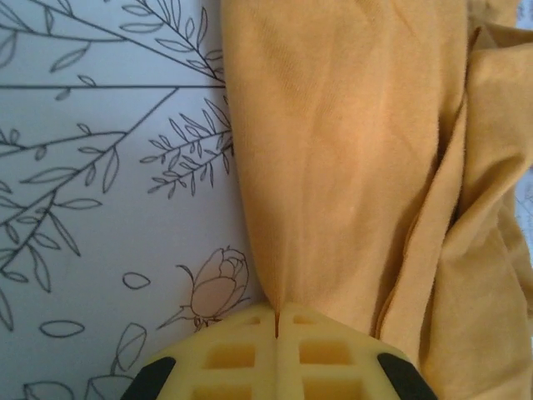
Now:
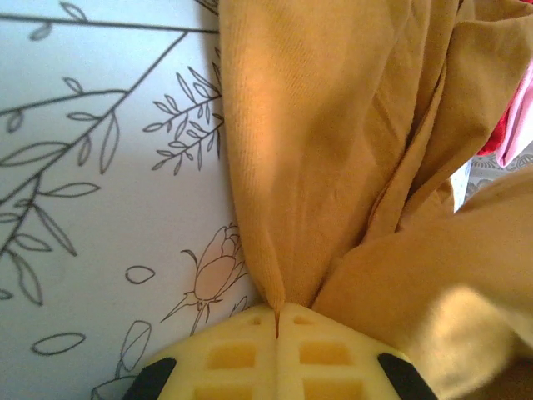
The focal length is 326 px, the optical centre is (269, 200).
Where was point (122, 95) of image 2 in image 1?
[122, 135]
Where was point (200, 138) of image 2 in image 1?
[193, 169]
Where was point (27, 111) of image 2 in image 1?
[50, 146]
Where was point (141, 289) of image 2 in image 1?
[137, 295]
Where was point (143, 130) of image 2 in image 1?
[140, 161]
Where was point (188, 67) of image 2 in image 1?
[180, 113]
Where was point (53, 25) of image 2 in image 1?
[72, 90]
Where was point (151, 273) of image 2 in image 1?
[147, 282]
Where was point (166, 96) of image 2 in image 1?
[160, 135]
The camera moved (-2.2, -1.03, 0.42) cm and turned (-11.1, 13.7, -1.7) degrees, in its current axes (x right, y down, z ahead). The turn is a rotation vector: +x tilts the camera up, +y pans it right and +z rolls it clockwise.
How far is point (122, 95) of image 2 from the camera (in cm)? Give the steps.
In image 1: (122, 135)
Lens distortion: small
Without the rotation = (122, 135) rotated by (11.1, -13.7, 1.7) degrees = (3, 42)
Shift in x = 3 - 122 = -119 px
Pixels from centre = 3 - 269 = -266 px
Depth = (focal length · move right - pixels from centre · move ahead) / shift = (326 · (-2.2) - (-266) · 0.42) / (-119) = (-717.2 - (-111.72)) / (-119) = -605.48 / (-119) = 5.1 cm
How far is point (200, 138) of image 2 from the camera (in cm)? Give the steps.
In image 1: (193, 169)
Lens distortion: small
Without the rotation = (193, 169) rotated by (11.1, -13.7, 1.7) degrees = (101, 93)
Shift in x = 101 - 200 = -99 px
Pixels from centre = 101 - 269 = -168 px
Depth = (focal length · move right - pixels from centre · move ahead) / shift = (326 · (-2.2) - (-168) · 0.42) / (-99) = (-717.2 - (-70.56)) / (-99) = -646.64 / (-99) = 6.5 cm
